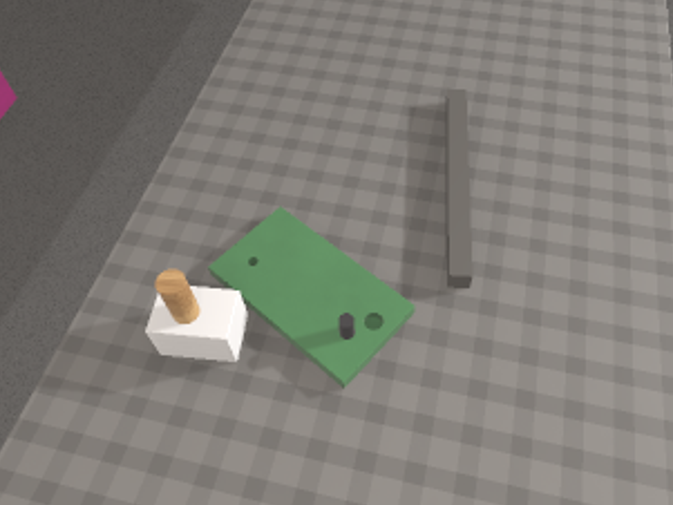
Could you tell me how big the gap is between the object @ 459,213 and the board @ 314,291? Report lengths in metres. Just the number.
0.039
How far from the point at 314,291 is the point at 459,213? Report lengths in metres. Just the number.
0.152
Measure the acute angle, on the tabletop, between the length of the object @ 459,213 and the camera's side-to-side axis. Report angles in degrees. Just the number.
84
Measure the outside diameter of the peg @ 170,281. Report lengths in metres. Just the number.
0.022
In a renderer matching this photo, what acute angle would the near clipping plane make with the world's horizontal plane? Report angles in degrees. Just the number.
34
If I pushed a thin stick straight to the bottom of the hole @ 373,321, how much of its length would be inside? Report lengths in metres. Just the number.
0.008
